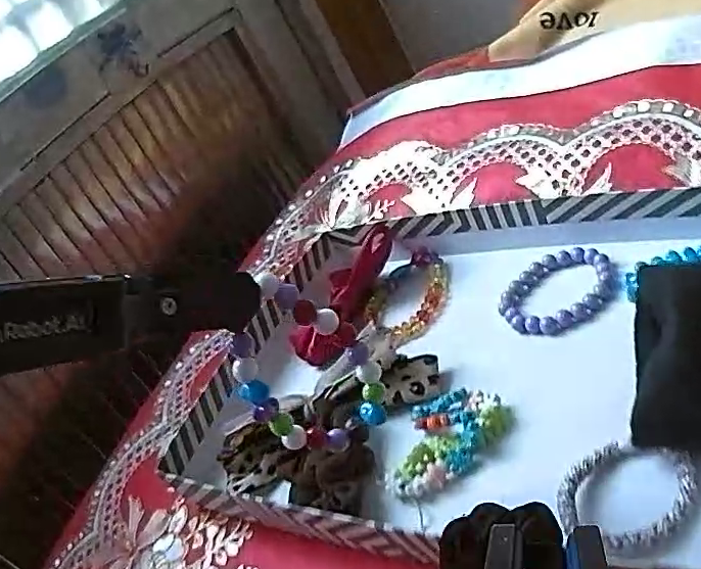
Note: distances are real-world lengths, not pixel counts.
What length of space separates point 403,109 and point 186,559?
0.430 m

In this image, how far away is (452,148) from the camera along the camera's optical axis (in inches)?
20.30

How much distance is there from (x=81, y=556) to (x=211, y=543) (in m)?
0.149

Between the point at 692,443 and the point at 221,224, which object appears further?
the point at 221,224

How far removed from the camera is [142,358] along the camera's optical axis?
2.182 ft

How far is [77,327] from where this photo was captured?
14.3 centimetres

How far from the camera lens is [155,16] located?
2.207 feet

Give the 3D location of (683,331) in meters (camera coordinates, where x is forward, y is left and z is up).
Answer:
(0.232, -0.135, -0.017)

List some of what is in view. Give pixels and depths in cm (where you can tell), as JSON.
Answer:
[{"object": "black scrunchie", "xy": [467, 551], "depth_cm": 12.4}, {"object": "bracelet", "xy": [280, 377]}]

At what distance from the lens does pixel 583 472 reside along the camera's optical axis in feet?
0.791

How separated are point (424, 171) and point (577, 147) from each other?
13.9 cm

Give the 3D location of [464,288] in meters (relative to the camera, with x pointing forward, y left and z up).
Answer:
(0.399, -0.072, -0.003)

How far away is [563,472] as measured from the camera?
0.254 meters

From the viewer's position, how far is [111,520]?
0.422m

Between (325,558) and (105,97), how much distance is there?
1.793 feet

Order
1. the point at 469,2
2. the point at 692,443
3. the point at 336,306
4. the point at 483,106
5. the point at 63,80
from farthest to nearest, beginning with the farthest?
the point at 469,2 > the point at 63,80 > the point at 483,106 > the point at 336,306 > the point at 692,443

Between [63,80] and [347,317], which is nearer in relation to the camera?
[347,317]

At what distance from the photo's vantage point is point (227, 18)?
75.2cm
